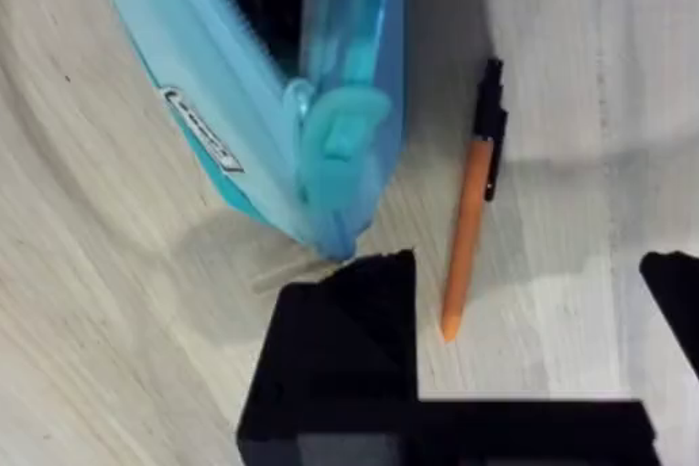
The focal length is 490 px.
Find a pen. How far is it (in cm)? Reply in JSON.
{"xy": [491, 115], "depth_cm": 21.4}
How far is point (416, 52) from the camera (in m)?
0.204
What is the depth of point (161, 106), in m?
0.198
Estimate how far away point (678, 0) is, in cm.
21.3
